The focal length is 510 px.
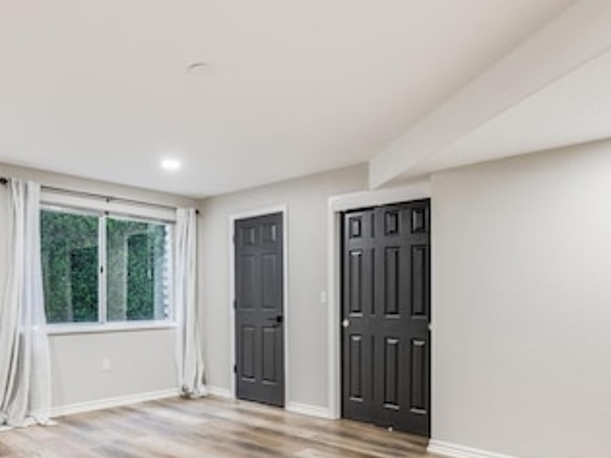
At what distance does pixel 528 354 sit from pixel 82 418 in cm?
387

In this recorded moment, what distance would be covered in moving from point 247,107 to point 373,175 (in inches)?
60.1

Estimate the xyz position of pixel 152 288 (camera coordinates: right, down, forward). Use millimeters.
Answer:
(-1800, 710, 5795)

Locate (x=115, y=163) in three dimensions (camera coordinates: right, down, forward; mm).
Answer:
(-1709, -549, 4570)

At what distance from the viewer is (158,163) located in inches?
181

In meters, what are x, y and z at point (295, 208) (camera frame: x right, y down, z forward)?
(-0.12, -0.17, 5.26)

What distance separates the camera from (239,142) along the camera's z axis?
4.06 meters

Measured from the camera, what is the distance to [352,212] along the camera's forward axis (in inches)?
193

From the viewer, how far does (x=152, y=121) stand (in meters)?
3.52

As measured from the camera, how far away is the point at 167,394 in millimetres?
5570

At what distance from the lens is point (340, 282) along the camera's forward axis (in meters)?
4.86

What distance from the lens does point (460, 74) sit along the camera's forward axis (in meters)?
2.93

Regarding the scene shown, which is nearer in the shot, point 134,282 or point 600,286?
point 600,286

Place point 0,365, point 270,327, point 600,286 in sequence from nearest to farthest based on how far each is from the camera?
point 600,286, point 0,365, point 270,327

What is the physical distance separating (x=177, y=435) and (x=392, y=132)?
2932 millimetres

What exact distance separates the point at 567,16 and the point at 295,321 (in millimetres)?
3519

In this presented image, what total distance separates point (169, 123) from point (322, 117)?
1039 millimetres

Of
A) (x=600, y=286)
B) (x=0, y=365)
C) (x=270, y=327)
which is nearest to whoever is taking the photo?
(x=600, y=286)

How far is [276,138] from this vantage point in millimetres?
3984

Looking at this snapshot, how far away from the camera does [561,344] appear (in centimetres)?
329

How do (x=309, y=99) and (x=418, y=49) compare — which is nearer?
(x=418, y=49)

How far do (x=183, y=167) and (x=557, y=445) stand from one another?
3677mm

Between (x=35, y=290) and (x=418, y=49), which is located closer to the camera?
(x=418, y=49)
